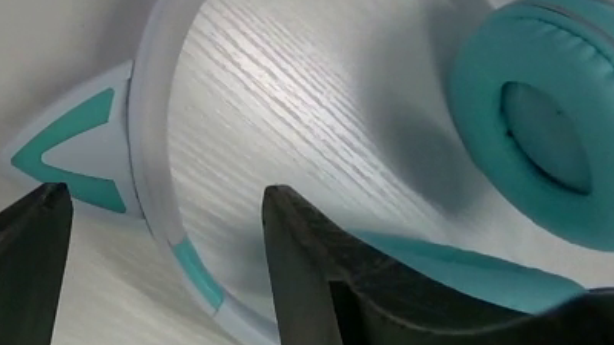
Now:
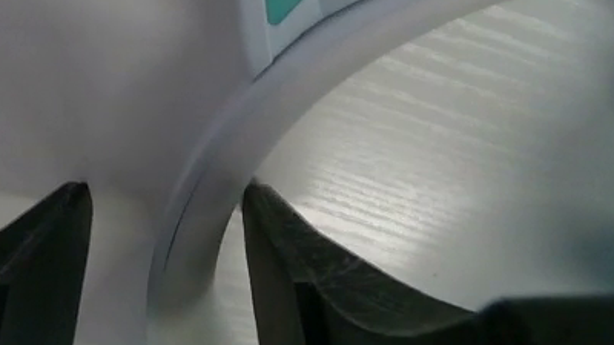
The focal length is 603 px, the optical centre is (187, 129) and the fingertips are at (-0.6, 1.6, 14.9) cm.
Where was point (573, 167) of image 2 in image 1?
[398, 63]
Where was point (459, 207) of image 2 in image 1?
[334, 71]
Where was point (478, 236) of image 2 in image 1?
[340, 98]
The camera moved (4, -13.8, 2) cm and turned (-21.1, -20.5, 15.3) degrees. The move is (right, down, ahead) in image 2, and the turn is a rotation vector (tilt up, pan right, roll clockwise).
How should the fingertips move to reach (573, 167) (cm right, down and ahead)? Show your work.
Same point in image 1: (398, 63)
Lens distortion: small
With the camera's turn undone = (398, 63) rotated by (21.1, 20.5, -15.3) degrees = (677, -350)
Parallax in y = -350 - 167 = -517 px
Pixels from centre = -350 - 129 = -479 px
Depth = (focal length × move down - pixels from centre × move ahead) / parallax = (603 × (-13.8) - (-479) × 2) / (-517) = (-8321.4 - (-958)) / (-517) = -7363.4 / (-517) = 14.2 cm
Right of the camera = (x - centre x) × depth / focal length = (573 - 187) × 14.2 / 603 = 9.1 cm
Down from the camera = (y - centre y) × depth / focal length = (167 - 129) × 14.2 / 603 = 0.9 cm
Offset = (right, down, depth) - fingertips = (9.1, 0.9, 14.2) - (-0.6, 1.6, 14.9) = (9.7, -0.7, -0.7) cm
Would the fingertips close on that exact spot? no
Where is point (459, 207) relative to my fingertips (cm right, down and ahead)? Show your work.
Same point in image 1: (334, 71)
Lens distortion: small
With the camera's turn undone = (334, 71) rotated by (21.1, 20.5, -15.3) degrees = (574, -295)
Parallax in y = -295 - 207 = -502 px
Pixels from centre = -295 - 129 = -424 px
Depth = (focal length × move down - pixels from centre × move ahead) / parallax = (603 × (-13.8) - (-424) × 2) / (-502) = (-8321.4 - (-848)) / (-502) = -7473.4 / (-502) = 14.9 cm
Right of the camera = (x - centre x) × depth / focal length = (459 - 187) × 14.9 / 603 = 6.7 cm
Down from the camera = (y - centre y) × depth / focal length = (207 - 129) × 14.9 / 603 = 1.9 cm
Offset = (right, down, depth) - fingertips = (6.7, 1.9, 14.9) - (-0.6, 1.6, 14.9) = (7.3, 0.3, 0.0) cm
Would the fingertips close on that exact spot? no
